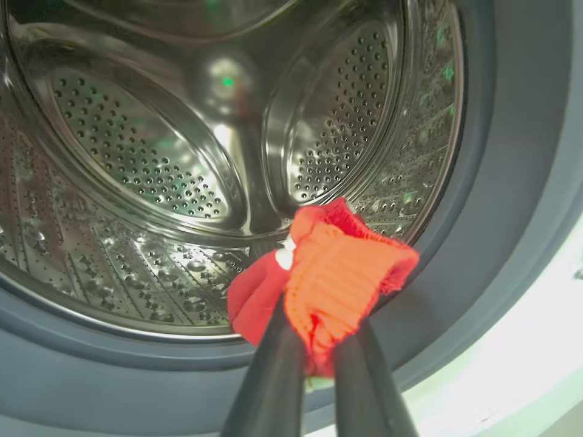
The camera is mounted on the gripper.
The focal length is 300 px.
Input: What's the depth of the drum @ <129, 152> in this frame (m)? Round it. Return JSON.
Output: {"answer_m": 0.46}
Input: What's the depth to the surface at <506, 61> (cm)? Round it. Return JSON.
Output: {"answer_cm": 10}
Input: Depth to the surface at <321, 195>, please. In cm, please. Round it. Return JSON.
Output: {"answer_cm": 49}
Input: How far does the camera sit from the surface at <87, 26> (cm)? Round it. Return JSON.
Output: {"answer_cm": 38}
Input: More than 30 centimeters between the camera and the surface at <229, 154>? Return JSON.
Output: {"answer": true}
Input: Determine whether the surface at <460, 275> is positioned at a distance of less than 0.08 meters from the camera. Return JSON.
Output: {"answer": false}
